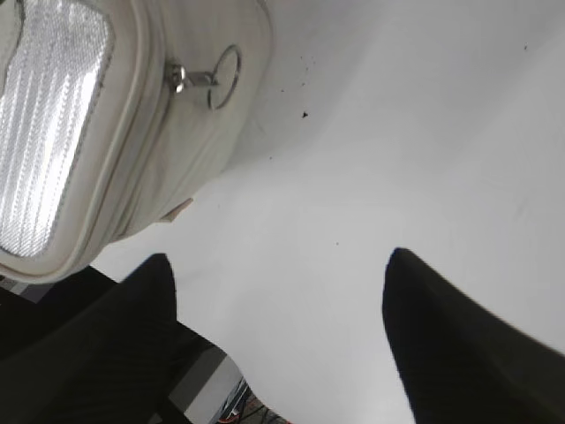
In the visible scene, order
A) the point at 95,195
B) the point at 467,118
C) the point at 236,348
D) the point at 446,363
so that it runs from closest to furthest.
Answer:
the point at 446,363 → the point at 95,195 → the point at 467,118 → the point at 236,348

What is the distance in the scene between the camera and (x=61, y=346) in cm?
7.6

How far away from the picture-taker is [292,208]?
0.912 ft

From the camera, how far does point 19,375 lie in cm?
6.7

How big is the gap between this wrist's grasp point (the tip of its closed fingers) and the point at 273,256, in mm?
172

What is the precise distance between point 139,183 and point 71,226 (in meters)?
0.031

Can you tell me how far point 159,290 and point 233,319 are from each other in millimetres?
221

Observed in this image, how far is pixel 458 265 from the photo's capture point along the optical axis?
0.857ft

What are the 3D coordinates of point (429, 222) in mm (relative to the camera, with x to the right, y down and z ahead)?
(86, 16, 258)

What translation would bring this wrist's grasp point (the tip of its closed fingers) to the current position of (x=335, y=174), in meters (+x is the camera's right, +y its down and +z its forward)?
(0.033, -0.039, 0.143)

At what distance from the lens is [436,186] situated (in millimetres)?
251

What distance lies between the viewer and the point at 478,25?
22.2 cm

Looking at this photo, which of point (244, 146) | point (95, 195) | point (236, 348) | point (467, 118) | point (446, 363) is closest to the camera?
point (446, 363)

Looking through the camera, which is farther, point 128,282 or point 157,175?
point 157,175

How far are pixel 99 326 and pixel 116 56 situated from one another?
10.0 centimetres

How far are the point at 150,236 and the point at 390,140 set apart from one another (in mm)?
181

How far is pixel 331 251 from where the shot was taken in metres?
0.280

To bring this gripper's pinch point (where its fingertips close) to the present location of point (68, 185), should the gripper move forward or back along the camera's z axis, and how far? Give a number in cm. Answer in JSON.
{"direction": "forward", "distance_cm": 4.5}

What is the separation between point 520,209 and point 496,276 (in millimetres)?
43

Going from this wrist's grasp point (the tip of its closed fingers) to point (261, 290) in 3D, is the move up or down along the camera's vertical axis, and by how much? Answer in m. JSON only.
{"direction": "down", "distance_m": 0.040}

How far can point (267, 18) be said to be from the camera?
24.7 cm

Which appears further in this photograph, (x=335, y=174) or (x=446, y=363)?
(x=335, y=174)

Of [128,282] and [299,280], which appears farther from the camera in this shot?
[299,280]

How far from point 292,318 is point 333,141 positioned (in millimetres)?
128

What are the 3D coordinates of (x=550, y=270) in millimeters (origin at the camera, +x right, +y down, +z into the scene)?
(151, 43, 249)

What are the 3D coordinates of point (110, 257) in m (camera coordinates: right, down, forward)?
(-0.131, 0.046, 0.329)

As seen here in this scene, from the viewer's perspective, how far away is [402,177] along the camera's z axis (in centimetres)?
25.5
